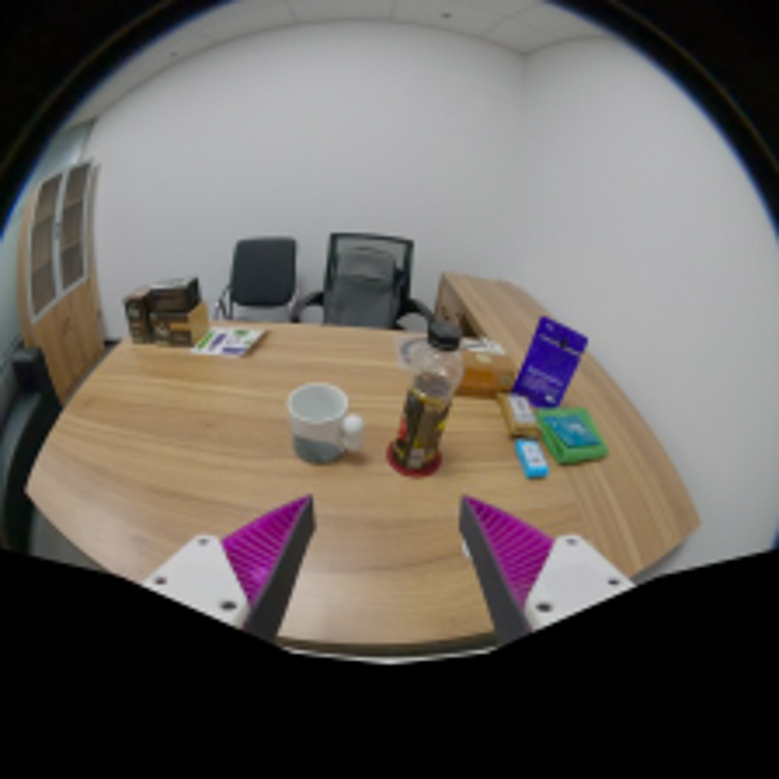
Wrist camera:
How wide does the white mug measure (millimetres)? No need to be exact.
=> 99 mm.
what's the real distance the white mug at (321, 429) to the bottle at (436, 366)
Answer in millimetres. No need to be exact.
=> 177 mm.
